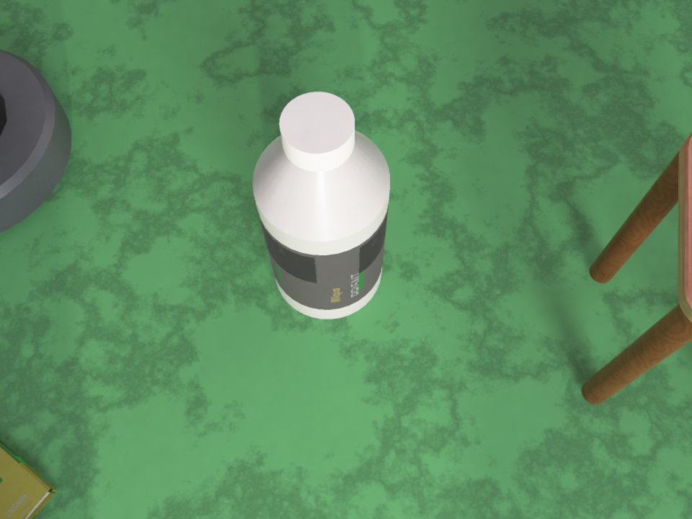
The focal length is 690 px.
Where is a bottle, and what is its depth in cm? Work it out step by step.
Pixel: (323, 207)
Edges: (260, 221), (389, 188)
Apparent size = √((389 − 260)² + (221 − 188)²) = 133 px
Physical size ≈ 6.0 cm
Distance = focal length × physical size ÷ apparent size = 690 × 6.0 ÷ 133 = 31.1 cm
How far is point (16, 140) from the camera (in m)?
0.401
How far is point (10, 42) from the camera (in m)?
0.477
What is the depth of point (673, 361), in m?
0.378
